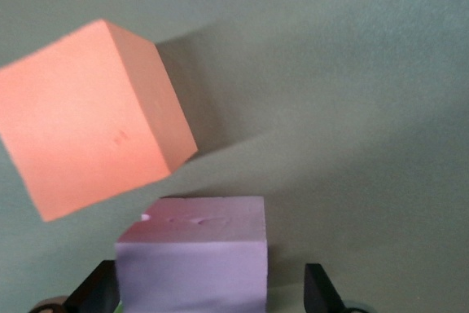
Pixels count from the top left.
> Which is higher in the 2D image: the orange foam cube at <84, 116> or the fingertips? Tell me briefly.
In the 2D image, the orange foam cube at <84, 116> appears higher than the fingertips.
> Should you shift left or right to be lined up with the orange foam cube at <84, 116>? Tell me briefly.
To reach the orange foam cube at <84, 116>, the hand has to go left.
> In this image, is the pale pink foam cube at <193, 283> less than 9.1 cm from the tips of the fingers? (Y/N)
Y
